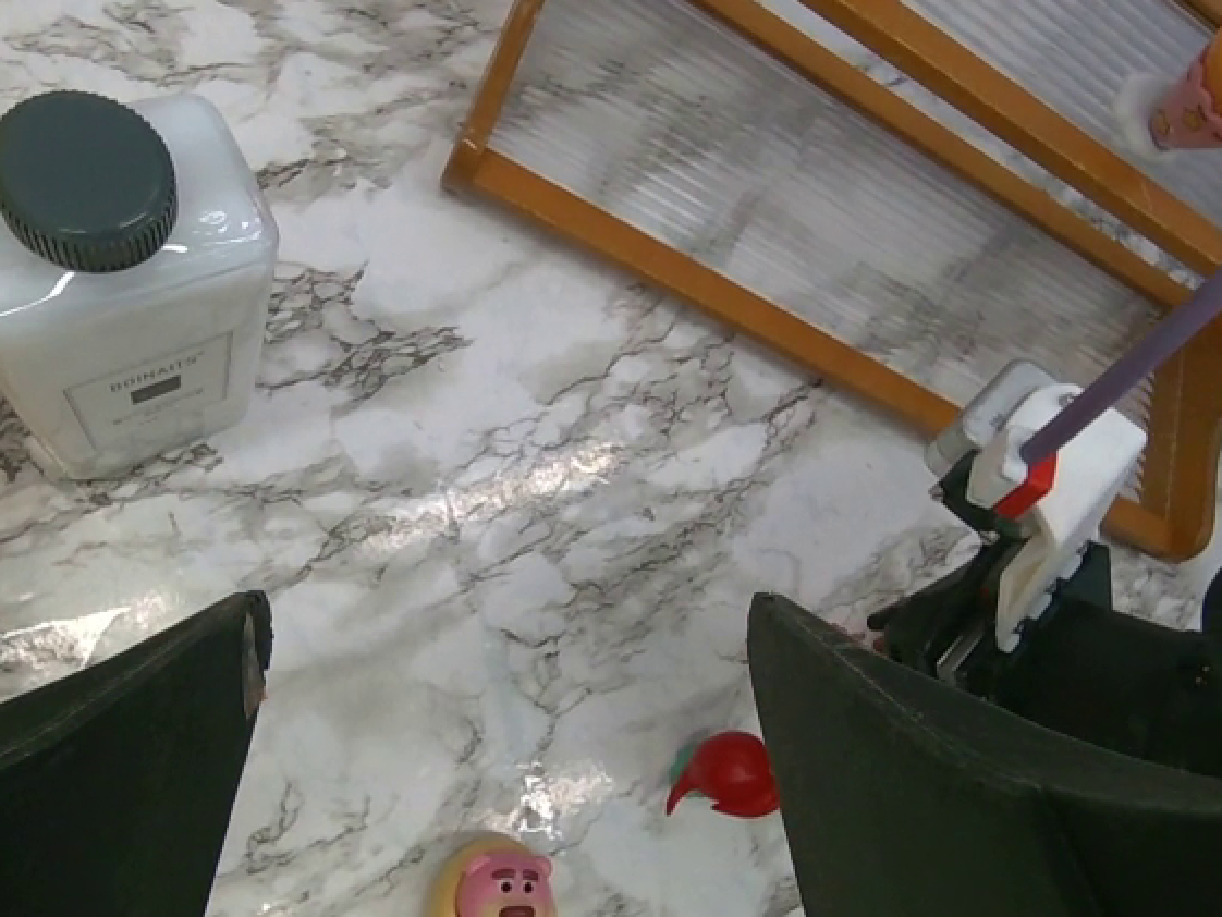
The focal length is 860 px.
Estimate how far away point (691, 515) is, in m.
0.424
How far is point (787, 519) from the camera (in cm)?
44.5
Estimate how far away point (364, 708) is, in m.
0.353
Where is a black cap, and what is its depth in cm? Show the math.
Position in the image: (79, 168)
Opposite edges: (81, 92), (81, 271)
Span in pixels = 271 - 92 = 179 px
Actual span ≈ 3.7 cm
Distance from the camera = focal length * actual span / span in pixels = 860 * 3.7 / 179 = 17.8 cm
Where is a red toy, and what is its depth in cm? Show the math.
Position in the image: (726, 767)
Opposite edges: (723, 732), (723, 813)
Span in pixels = 813 - 732 = 81 px
Actual span ≈ 3.3 cm
Distance from the camera = focal length * actual span / span in pixels = 860 * 3.3 / 81 = 35.0 cm
